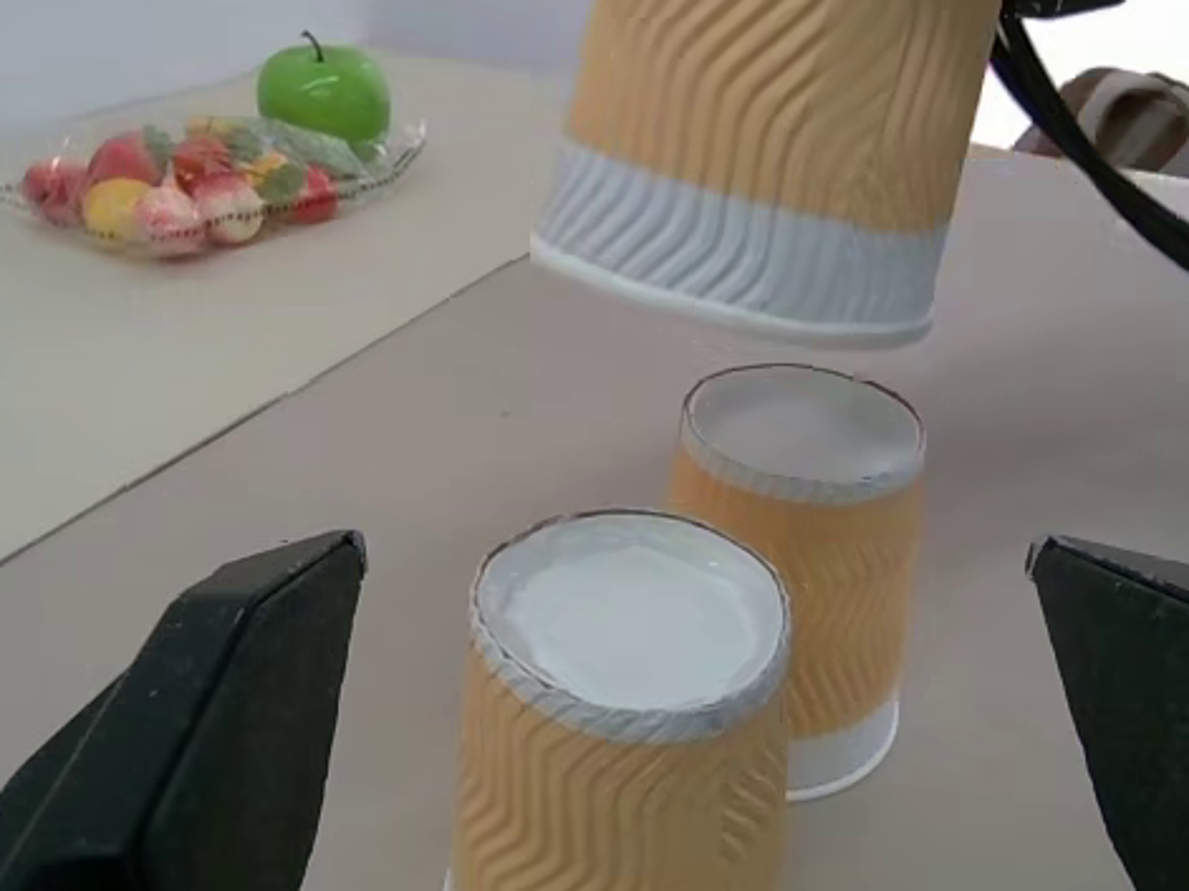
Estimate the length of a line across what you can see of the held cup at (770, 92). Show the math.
True span ≈ 6.2 cm
Edge pixels: (580, 48), (969, 138)
Apparent span = √((969 - 580)² + (138 - 48)²) = 399 px
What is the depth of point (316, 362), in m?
0.410
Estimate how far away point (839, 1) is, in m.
0.134
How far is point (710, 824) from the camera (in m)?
0.155
